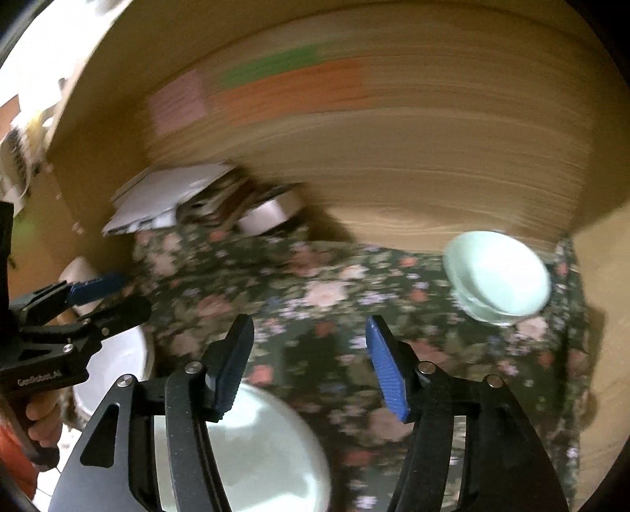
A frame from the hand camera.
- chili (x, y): chili not visible
- pixel of the small green bowl: column 498, row 276
- 3D distance between the point at column 193, row 123 and the white bowl at pixel column 117, row 366: 41.4 cm
